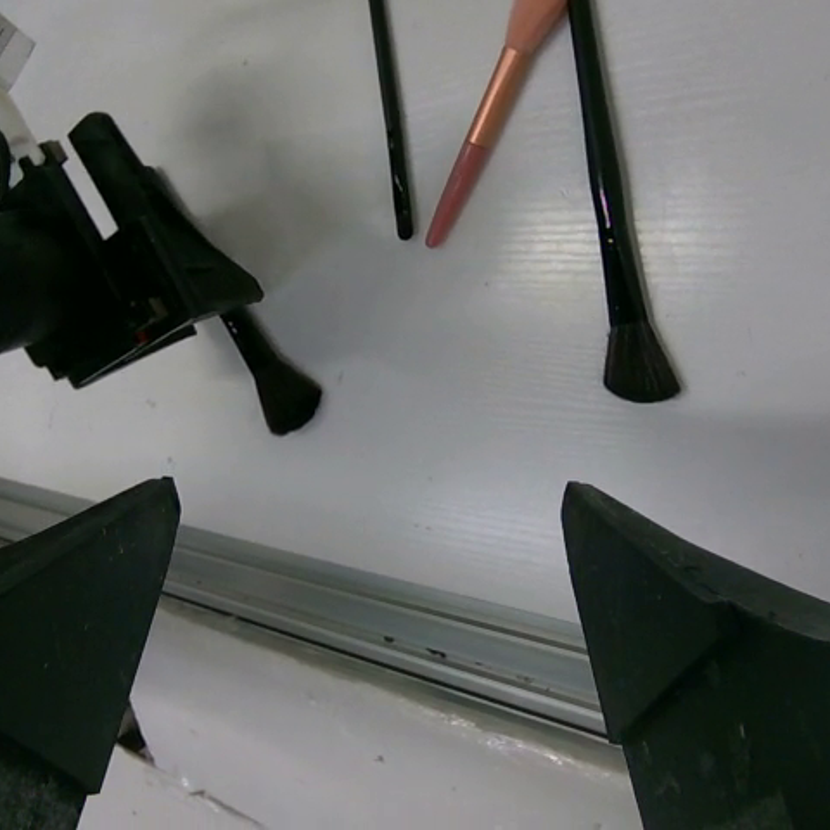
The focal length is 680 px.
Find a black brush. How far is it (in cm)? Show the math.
Pixel: (291, 396)
Edges: (255, 317), (302, 426)
Span in pixels = sqrt((302 - 255)^2 + (426 - 317)^2) = 119 px
True span ≈ 7.1 cm
Distance from the camera = focal length * true span / span in pixels = 680 * 7.1 / 119 = 40.6 cm
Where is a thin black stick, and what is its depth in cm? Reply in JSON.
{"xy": [383, 35], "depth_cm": 31.3}
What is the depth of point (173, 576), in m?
0.491
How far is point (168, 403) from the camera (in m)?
0.449
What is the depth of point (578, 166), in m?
0.279
